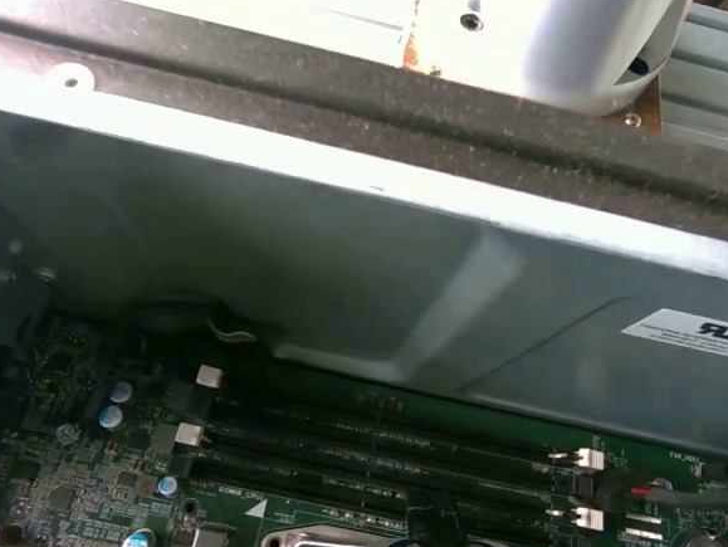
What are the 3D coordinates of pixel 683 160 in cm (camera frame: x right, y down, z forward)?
(4.0, -1.4, 6.2)

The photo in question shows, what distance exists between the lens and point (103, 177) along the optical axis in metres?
0.096

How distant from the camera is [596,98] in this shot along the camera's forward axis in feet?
0.867

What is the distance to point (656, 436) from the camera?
192 mm

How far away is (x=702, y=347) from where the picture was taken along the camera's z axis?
0.109 m

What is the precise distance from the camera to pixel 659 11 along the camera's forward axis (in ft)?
0.759

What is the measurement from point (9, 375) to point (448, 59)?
10.10 inches

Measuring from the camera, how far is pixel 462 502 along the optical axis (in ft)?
0.595

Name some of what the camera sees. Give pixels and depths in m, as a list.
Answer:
- case wall [343,263]: 0.113 m

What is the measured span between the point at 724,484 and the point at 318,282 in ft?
0.634

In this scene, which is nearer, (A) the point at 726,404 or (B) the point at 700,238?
(B) the point at 700,238

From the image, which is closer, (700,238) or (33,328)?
(700,238)

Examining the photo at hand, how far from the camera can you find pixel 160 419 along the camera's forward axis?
0.598 feet

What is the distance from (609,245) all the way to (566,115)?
0.057 ft

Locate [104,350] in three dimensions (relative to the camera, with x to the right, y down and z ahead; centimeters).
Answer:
(-9.9, 2.9, 18.9)

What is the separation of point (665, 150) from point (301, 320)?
116 mm

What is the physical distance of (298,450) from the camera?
182 millimetres
